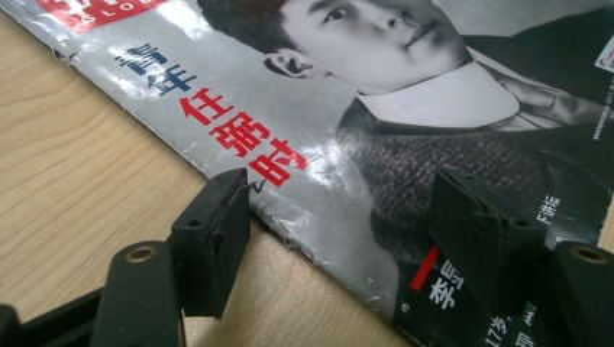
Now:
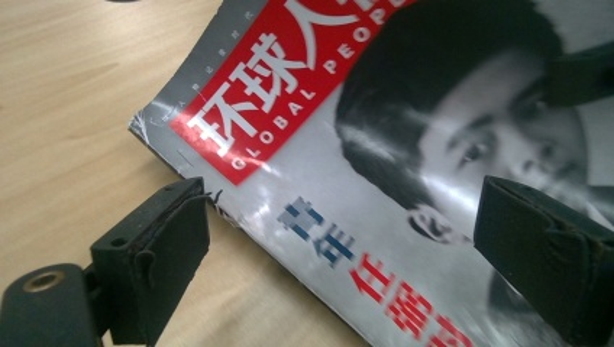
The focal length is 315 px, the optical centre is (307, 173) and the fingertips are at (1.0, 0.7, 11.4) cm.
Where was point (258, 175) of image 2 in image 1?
[106, 27]
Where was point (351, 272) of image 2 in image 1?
[181, 100]
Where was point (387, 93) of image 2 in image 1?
out of view
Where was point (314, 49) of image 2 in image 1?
out of view
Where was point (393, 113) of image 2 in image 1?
out of view
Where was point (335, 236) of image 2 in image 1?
[174, 73]
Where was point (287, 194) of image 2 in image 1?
[134, 41]
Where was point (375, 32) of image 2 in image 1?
out of view
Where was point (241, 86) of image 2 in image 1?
out of view
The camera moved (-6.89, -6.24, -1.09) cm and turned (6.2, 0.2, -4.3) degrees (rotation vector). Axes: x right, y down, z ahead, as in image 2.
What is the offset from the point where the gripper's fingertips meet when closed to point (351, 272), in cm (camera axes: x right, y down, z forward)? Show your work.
In image 1: (181, 100)
Lens distortion: small
With the camera's turn undone = (181, 100) rotated by (-6.2, -0.2, 4.3) degrees = (187, 126)
Disparity in x = 187 - 351 = -164 px
Pixels from centre = 187 - 307 = -120 px
Depth = (focal length * move right - pixels from centre * move ahead) / disparity = (315 * (-6.89) - (-120) * (-1.09)) / (-164) = (-2170.35 - 130.8) / (-164) = -2301.15 / (-164) = 14.0 cm
Right of the camera = (x - centre x) * depth / focal length = (351 - 307) * 14.0 / 315 = 2.0 cm
Down from the camera = (y - centre y) * depth / focal length = (272 - 173) * 14.0 / 315 = 4.4 cm
From the fingertips = (right, down, depth) - fingertips = (2.0, 4.4, 14.0) - (1.0, 0.7, 11.4) = (1.0, 3.7, 2.6) cm
Would the fingertips close on that exact spot? no
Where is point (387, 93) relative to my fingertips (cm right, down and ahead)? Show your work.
In image 1: out of view, so can't triangulate
Depth: about 17.8 cm
Right of the camera = (x - centre x) * depth / focal length = (387 - 307) * 17.8 / 315 = 4.5 cm
Down from the camera = (y - centre y) * depth / focal length = (93 - 173) * 17.8 / 315 = -4.5 cm
From the fingertips = (right, down, depth) - fingertips = (4.5, -4.5, 17.8) - (1.0, 0.7, 11.4) = (3.5, -5.2, 6.4) cm
Would the fingertips close on that exact spot? no
